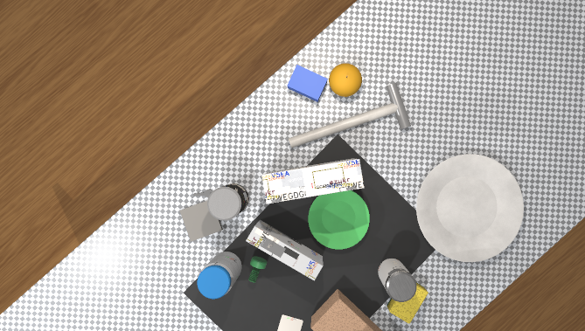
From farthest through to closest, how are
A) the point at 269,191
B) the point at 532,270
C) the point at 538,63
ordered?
the point at 532,270 → the point at 538,63 → the point at 269,191

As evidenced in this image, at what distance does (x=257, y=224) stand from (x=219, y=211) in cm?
9.6

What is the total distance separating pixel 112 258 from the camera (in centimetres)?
101.2

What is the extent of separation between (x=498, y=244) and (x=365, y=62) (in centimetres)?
54.9

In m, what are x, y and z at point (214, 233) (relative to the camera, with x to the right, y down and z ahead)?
(-0.188, 0.165, 0.997)

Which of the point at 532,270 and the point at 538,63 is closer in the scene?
the point at 538,63

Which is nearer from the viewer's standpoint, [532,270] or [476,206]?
[476,206]

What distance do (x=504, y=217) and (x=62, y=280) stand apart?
42.71 inches

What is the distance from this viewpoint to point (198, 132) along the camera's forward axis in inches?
64.14

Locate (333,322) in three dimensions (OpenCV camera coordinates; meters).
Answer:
(0.095, 0.358, 0.918)

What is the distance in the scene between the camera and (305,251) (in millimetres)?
928

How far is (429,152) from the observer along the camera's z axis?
3.158 ft

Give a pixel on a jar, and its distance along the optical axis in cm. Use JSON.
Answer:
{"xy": [219, 275], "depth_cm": 86.7}

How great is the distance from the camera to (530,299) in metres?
1.570

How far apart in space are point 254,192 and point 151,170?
31.64 inches

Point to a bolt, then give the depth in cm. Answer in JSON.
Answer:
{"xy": [256, 267], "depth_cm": 95.3}

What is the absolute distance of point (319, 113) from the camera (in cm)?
97.5

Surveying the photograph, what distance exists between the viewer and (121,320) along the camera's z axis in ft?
3.326

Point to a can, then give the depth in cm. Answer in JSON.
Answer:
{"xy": [227, 202], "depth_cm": 88.2}

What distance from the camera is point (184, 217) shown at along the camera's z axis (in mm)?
990
